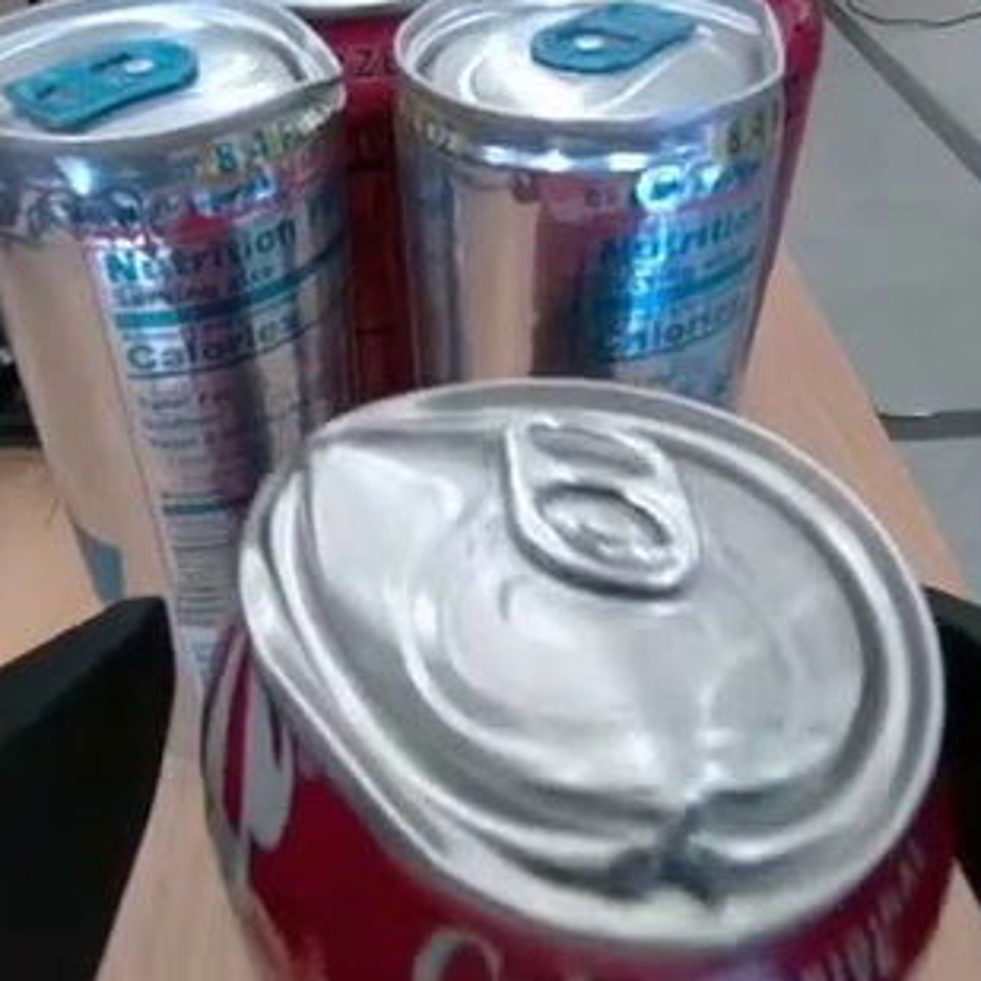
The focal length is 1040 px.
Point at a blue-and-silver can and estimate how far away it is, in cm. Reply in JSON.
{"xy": [138, 103], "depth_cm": 13.5}
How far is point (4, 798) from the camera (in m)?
0.073
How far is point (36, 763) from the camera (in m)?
0.077
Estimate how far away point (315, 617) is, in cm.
8.4
